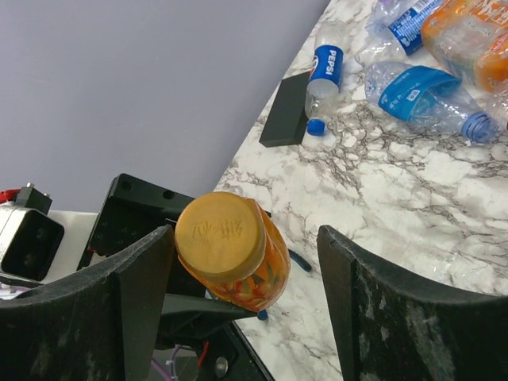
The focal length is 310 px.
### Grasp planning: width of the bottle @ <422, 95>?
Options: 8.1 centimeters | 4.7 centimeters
8.1 centimeters

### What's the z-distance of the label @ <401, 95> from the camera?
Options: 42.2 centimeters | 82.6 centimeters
42.2 centimeters

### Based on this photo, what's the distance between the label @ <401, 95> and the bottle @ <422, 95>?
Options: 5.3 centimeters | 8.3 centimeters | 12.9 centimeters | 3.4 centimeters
3.4 centimeters

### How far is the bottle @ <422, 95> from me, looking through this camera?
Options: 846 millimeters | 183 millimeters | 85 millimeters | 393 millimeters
393 millimeters

